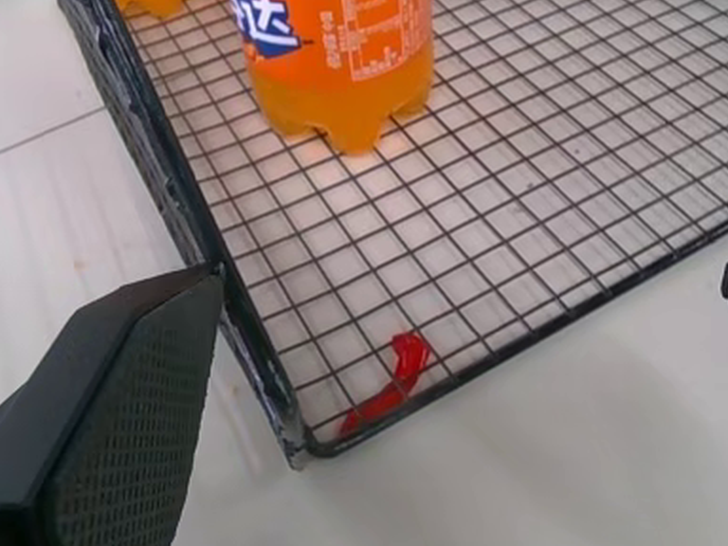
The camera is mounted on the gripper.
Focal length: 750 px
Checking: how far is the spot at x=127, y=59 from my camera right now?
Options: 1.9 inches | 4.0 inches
4.0 inches
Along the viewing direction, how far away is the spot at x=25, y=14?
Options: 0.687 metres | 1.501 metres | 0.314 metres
0.314 metres
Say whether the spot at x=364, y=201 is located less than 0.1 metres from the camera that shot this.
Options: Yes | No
No
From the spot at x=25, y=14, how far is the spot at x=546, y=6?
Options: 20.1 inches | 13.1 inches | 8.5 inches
8.5 inches
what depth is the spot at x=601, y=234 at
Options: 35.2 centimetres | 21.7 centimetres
21.7 centimetres
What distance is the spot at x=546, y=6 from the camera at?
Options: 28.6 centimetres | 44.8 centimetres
28.6 centimetres
